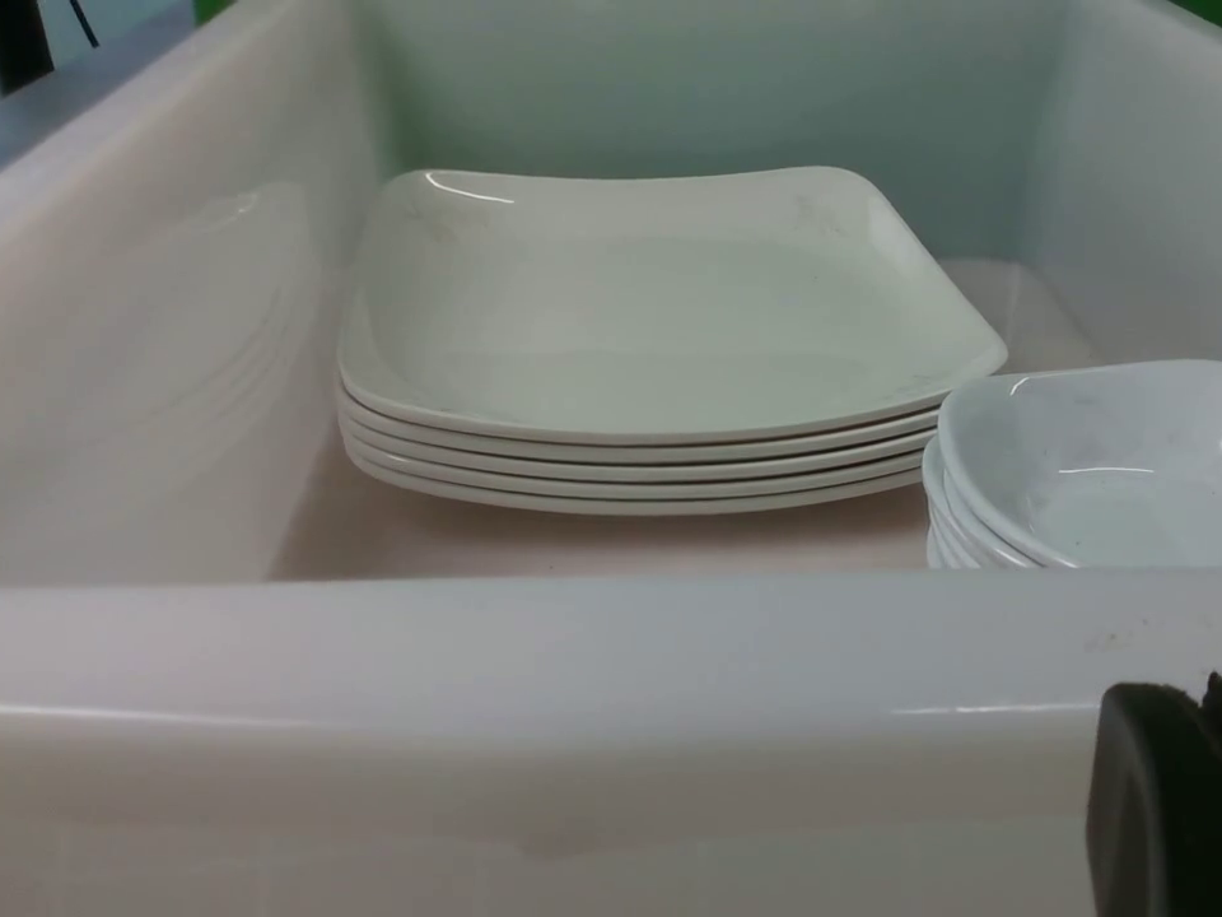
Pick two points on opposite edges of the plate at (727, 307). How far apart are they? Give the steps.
Real span: about 22.3 cm
Opposite edges: (348, 310), (970, 303)
Apparent span = sqrt((970 - 348)^2 + (310 - 303)^2) = 622 px
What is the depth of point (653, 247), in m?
0.501
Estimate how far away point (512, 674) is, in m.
0.130
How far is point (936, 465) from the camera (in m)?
0.310
